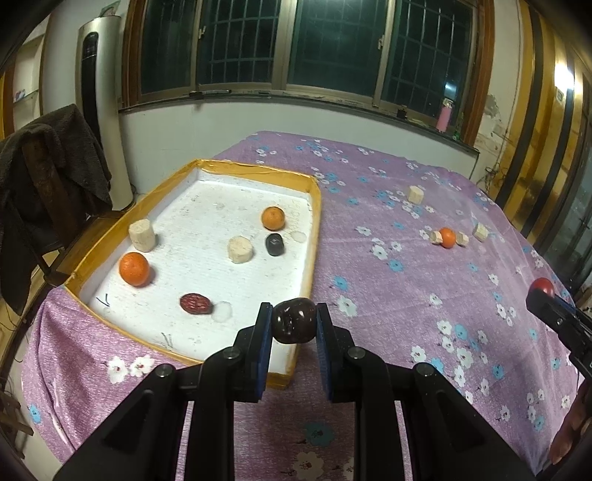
### How far from the camera would you say the round orange citrus fruit at (134, 268) is (cm)? Number only.
18.1

### Set the gripper width for the dark brown wrinkled fruit at (295, 316): how wide is it (cm)? Number only.
2.2

### What's the 3D distance the round orange citrus fruit at (134, 268) to the yellow-rimmed tray at (208, 202) (cm)? Number only.
16.9

